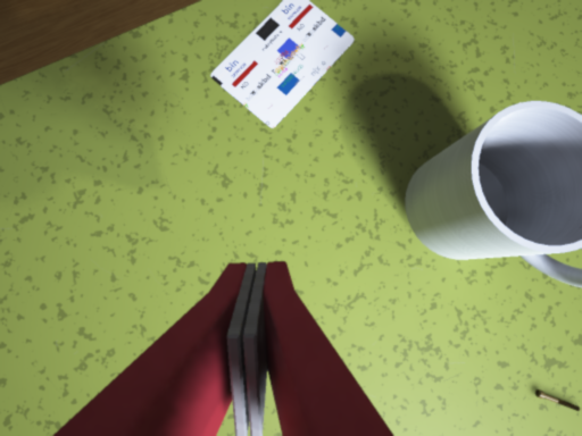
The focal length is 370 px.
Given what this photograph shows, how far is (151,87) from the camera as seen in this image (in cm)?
23.3

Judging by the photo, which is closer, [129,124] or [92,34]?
[129,124]

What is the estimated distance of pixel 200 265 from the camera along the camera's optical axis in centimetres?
21.9

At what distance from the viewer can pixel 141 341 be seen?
21.0 cm

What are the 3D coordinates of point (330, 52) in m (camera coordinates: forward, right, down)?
(0.245, 0.026, -0.110)

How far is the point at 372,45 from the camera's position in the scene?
0.815ft

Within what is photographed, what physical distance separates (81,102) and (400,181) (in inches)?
8.14

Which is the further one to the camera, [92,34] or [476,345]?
[92,34]

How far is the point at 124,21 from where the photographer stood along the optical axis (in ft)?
3.94

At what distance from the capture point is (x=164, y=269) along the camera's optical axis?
217 millimetres

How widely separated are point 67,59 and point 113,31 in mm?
1173

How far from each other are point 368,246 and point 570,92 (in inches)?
7.12

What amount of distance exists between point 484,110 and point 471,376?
0.562ft

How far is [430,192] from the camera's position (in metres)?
0.20

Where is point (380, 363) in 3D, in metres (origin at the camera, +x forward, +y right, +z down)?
(0.218, 0.053, 0.087)

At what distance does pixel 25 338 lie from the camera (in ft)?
0.68

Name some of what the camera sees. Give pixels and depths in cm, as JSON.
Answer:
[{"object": "bolt", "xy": [556, 400], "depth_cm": 21.8}, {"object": "card", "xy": [282, 59], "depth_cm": 24.1}, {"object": "mug", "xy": [513, 186], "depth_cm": 22.7}]

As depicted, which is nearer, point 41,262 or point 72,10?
point 41,262
